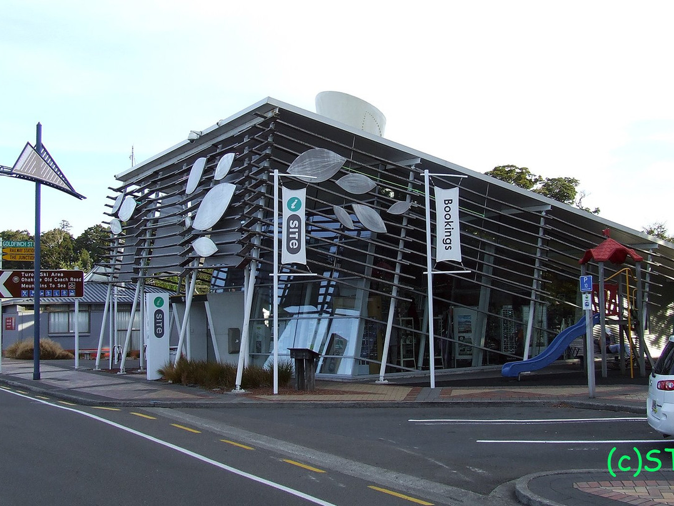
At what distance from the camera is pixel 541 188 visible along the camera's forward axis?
138ft

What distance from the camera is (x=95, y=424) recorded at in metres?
12.7

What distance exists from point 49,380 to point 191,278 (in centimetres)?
636

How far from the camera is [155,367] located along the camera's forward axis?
21966 millimetres

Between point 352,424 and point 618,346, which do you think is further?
point 618,346

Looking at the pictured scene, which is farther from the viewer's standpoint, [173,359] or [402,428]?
[173,359]

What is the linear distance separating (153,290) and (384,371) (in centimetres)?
2588

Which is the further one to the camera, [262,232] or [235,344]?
[235,344]

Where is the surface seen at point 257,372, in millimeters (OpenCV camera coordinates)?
(-2294, 3458, 18374)

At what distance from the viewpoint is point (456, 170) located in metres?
20.4

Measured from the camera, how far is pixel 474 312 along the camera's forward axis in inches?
922

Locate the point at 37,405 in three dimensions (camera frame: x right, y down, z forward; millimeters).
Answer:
(-7584, 3863, 16137)

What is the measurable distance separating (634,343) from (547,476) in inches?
697

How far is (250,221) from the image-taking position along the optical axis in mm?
18092

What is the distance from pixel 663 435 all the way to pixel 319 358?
12831 mm

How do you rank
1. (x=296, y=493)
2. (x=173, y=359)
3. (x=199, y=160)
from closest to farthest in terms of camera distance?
(x=296, y=493) < (x=199, y=160) < (x=173, y=359)

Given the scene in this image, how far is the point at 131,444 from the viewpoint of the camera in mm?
10389

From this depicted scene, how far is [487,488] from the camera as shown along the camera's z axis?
7.67m

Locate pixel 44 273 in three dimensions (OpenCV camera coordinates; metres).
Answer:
(-13.53, 0.97, 29.48)

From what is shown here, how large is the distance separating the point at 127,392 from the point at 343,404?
22.9 ft

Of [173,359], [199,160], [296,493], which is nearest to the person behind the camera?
[296,493]

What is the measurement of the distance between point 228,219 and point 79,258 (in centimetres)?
5852

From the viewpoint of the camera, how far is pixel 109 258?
2784cm
